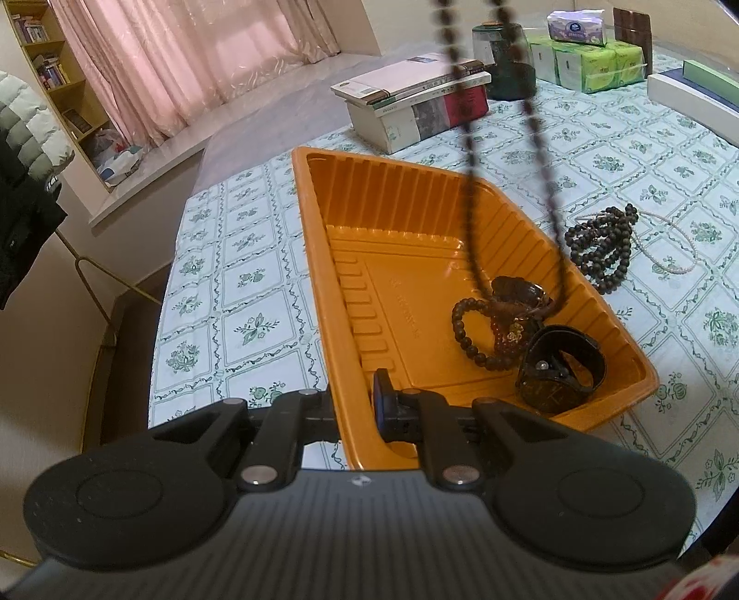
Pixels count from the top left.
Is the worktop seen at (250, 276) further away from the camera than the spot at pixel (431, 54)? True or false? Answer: False
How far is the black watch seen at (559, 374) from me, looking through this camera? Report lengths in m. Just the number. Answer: 0.173
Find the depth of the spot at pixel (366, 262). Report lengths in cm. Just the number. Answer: 27.2
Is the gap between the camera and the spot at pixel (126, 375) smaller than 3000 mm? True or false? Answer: True
